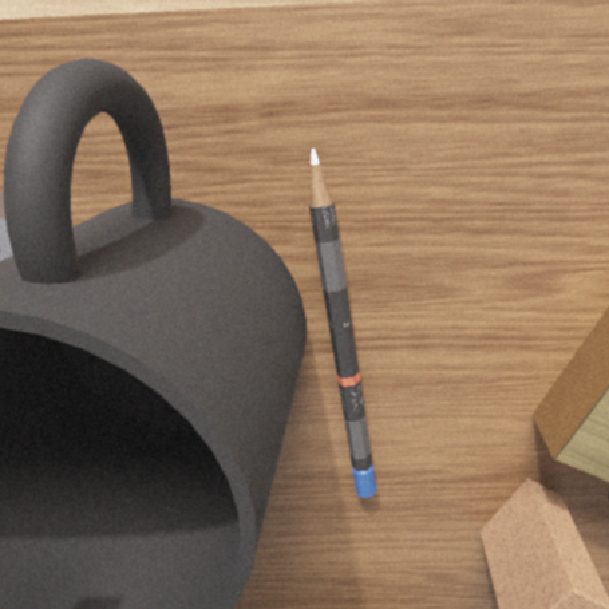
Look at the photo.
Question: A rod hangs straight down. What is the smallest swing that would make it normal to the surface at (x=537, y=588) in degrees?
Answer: 90 degrees

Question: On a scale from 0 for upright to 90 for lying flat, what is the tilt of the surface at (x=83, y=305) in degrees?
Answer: 0 degrees

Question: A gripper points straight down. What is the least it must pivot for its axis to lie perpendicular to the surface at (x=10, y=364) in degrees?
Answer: 90 degrees

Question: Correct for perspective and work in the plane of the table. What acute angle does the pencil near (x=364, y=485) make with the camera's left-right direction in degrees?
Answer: 80 degrees

